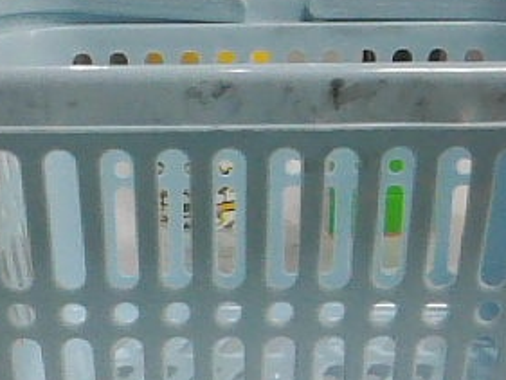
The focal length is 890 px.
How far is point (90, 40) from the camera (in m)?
0.47
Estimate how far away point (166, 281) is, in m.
0.32
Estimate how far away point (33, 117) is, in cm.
27.1
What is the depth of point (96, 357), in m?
0.33
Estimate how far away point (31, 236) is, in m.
0.31
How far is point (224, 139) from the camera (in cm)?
29.5
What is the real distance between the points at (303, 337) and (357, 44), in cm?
21.0
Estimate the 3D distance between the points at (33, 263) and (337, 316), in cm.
11.2
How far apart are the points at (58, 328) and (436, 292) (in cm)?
13.9
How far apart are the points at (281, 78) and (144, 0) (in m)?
0.23
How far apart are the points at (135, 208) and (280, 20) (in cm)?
21.4
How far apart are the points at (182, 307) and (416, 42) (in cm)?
23.4
